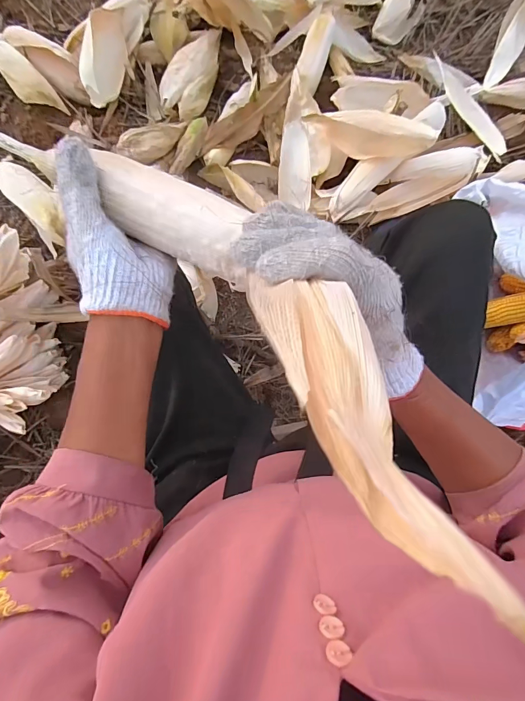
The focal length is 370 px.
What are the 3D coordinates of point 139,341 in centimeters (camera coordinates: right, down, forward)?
(-9.3, -0.7, 28.0)

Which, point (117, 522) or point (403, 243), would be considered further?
point (403, 243)

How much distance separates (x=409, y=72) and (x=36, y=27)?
0.886 m

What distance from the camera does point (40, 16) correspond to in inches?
35.63

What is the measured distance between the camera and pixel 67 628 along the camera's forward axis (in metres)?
0.220

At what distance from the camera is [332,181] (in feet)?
2.756

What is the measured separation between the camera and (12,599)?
226mm

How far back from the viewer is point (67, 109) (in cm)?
81.6

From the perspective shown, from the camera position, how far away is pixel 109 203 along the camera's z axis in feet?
0.925

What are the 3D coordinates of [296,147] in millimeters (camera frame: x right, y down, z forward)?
(74, -435, 800)

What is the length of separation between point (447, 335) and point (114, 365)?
12.95 inches

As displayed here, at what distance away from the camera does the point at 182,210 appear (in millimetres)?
270

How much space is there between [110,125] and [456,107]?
2.467ft

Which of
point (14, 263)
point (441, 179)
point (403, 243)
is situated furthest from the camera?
point (441, 179)

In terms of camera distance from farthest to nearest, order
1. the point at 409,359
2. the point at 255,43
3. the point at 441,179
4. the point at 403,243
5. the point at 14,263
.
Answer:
the point at 255,43 → the point at 441,179 → the point at 14,263 → the point at 403,243 → the point at 409,359

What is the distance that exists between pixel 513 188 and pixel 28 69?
0.989 metres

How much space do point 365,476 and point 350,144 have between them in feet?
2.734

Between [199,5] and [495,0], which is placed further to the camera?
[495,0]

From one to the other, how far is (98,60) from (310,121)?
0.471 meters

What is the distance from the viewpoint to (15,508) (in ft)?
0.801

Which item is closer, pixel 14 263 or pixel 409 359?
pixel 409 359

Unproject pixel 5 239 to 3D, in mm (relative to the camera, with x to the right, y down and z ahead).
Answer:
(-433, -187, 629)

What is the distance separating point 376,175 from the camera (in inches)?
30.40
